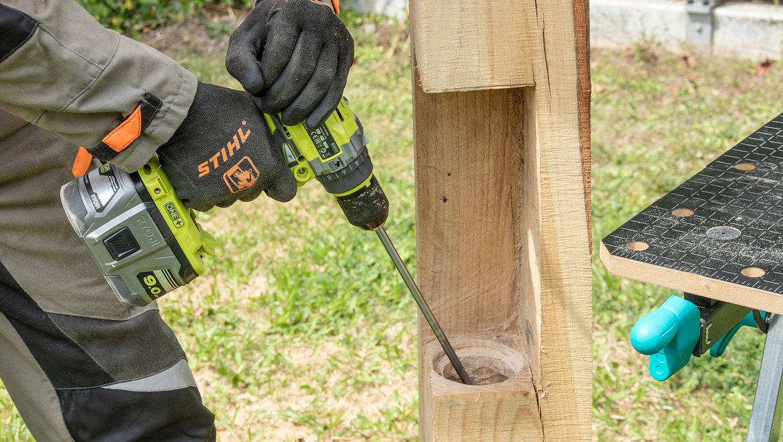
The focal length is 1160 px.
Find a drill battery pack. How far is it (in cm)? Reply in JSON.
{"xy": [136, 230], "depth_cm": 97.3}
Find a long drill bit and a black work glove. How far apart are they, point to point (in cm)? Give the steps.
Long drill bit: at (423, 305), depth ≈ 95.5 cm
Black work glove: at (224, 153), depth ≈ 94.9 cm
Offset in the image plane ≈ 20.6 cm
Depth offset = 95.5 − 94.9 = 0.6 cm
Total distance = √(offset in the image plane² + depth offset²) = √(20.6² + 0.6²) = 20.6 cm
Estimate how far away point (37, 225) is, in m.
1.057
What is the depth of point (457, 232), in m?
0.952
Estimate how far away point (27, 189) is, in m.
1.053
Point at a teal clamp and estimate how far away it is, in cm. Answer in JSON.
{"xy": [668, 336], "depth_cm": 91.3}
